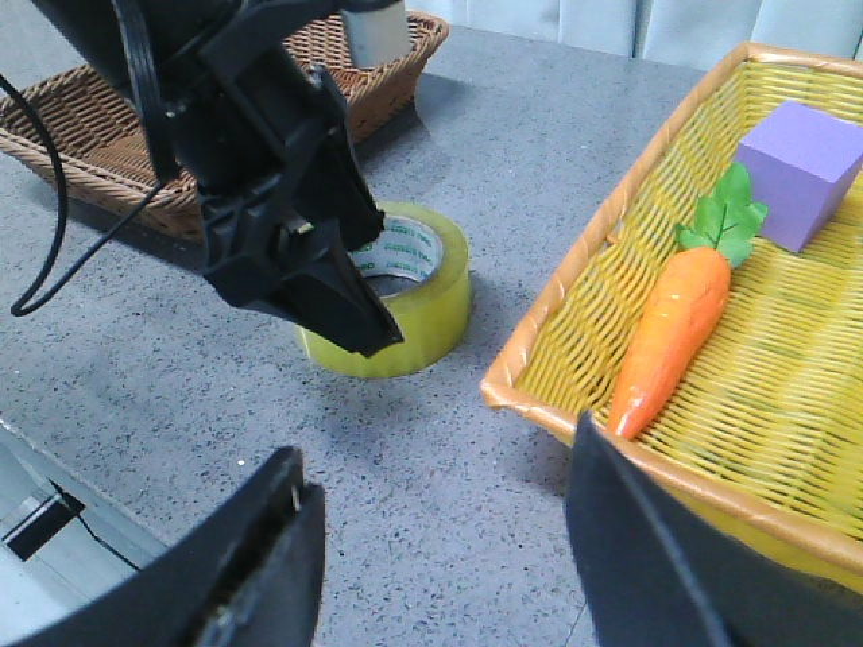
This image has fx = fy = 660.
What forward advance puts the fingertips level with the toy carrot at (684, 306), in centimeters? 23.4 centimeters
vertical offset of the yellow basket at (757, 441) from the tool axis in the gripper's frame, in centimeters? 10.6 centimeters down
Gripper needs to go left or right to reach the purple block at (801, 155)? right
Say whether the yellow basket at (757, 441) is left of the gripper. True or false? false
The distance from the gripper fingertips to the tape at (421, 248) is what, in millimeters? 310 millimeters
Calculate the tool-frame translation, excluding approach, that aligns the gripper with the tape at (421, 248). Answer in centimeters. 0.9 centimeters left, then 4.1 centimeters down
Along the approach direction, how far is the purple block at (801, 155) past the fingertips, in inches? 12.1 inches
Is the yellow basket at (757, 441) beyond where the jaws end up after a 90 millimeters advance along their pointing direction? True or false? true
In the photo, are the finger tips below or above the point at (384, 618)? above
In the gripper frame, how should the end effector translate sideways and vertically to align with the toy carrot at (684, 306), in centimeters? 13.1 centimeters right, then 5.2 centimeters down
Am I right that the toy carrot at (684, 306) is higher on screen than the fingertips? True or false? true
